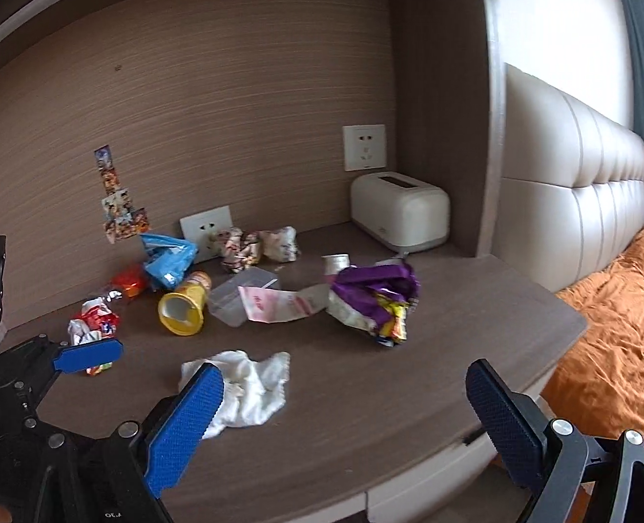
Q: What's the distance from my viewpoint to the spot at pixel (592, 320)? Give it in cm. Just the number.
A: 56.6
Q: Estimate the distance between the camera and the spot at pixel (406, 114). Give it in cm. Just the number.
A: 48.4
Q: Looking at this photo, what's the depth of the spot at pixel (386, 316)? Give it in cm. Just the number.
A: 28.5
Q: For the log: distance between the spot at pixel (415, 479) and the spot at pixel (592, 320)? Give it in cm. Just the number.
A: 71.3
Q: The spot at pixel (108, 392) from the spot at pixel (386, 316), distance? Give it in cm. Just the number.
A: 31.9
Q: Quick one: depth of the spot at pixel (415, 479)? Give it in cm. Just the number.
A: 26.8
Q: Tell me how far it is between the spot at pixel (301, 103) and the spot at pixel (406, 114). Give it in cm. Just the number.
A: 18.9
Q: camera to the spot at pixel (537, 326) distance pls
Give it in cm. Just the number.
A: 27.4
